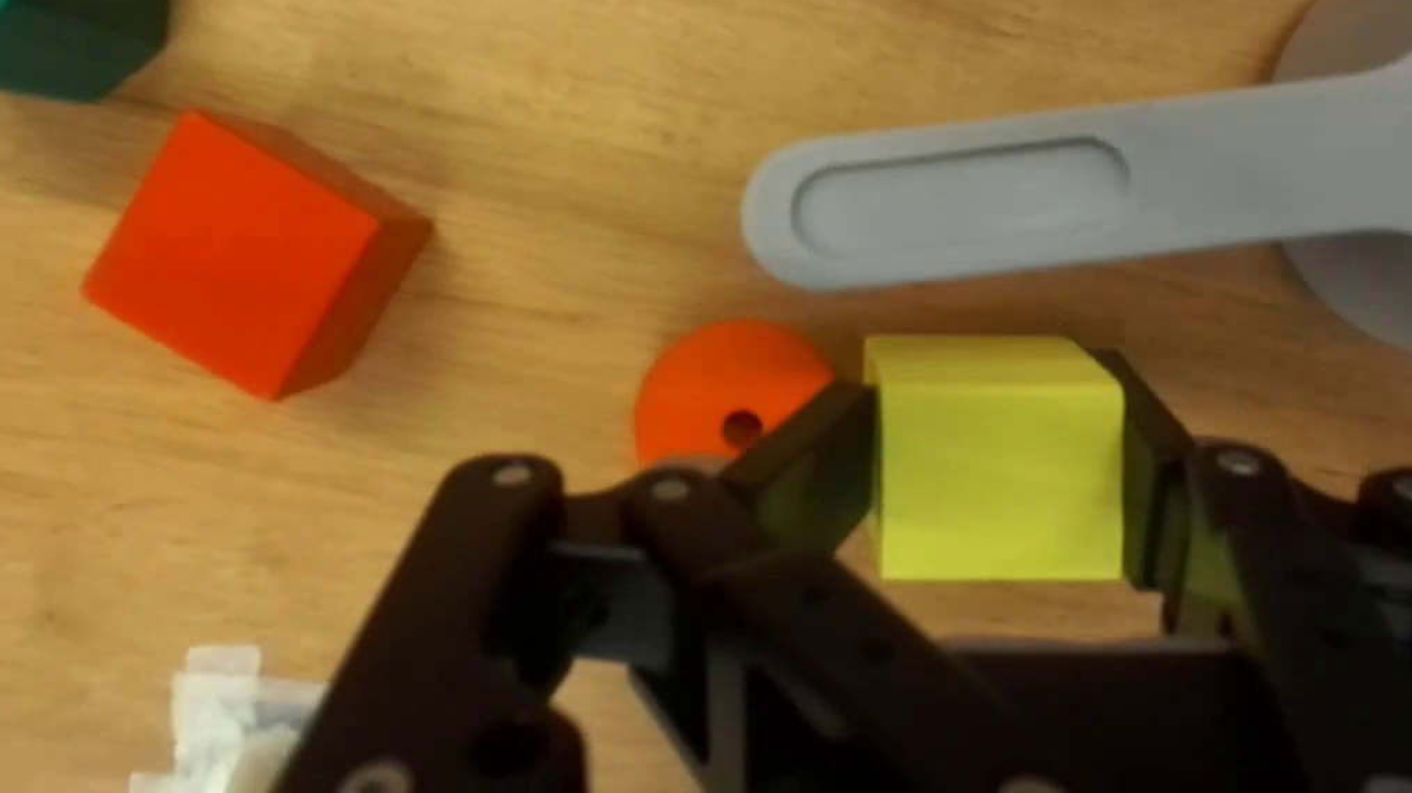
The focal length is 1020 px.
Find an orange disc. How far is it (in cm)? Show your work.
Location: (741, 373)
Opposite edges: (637, 449), (795, 334)
Apparent span = √((795 − 637)² + (449 − 334)²) = 195 px
Real span ≈ 3.3 cm
Distance = focal length × real span / apparent span = 1020 × 3.3 / 195 = 17.3 cm
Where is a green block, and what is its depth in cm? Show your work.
Location: (1000, 405)
Opposite edges: (879, 458), (1121, 458)
Apparent span = 1121 − 879 = 242 px
Real span ≈ 3.4 cm
Distance = focal length × real span / apparent span = 1020 × 3.4 / 242 = 14.3 cm
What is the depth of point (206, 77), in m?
0.17
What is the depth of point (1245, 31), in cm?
18.1
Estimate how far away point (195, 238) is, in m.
0.15
